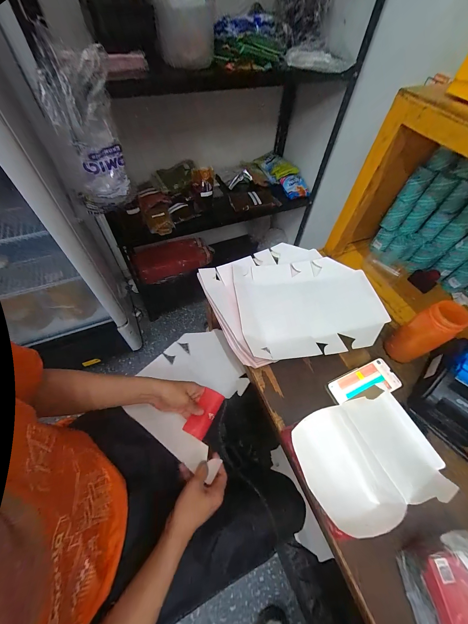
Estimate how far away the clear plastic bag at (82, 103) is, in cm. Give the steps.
Edge pixels: (36, 21), (124, 203)
Real size ≈ 56.8 cm
Size in pixels = √((124 - 36)² + (203 - 21)²) = 202 px
Focal length ≈ 240 px
Distance = focal length · real size / size in pixels = 240 · 56.8 / 202 = 67.5 cm
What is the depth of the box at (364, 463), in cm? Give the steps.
Edge pixels: (326, 407), (390, 532)
Real size ≈ 25.2 cm
Size in pixels = √((390 - 326)² + (532 - 407)²) = 140 px
Distance = focal length · real size / size in pixels = 240 · 25.2 / 140 = 43.2 cm
